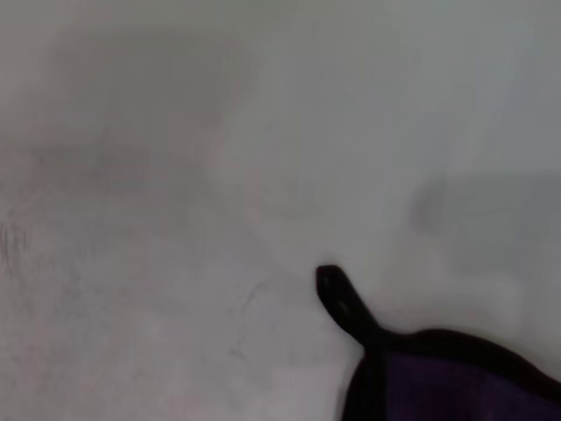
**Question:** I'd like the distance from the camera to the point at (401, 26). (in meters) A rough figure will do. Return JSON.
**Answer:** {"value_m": 0.30}

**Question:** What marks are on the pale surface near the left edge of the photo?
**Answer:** Faint dark scratches or scuffs

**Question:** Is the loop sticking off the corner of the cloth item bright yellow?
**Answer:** No, it's black.

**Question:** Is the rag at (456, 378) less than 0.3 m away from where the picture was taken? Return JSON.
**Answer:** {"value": true}

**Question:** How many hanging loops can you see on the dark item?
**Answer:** There is one loop visible.

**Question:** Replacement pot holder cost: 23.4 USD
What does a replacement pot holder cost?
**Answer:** A replacement pot holder costs 23.4 USD.

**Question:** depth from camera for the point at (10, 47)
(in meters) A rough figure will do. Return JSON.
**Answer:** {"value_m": 0.30}

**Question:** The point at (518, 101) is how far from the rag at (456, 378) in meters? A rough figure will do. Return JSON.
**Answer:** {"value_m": 0.15}

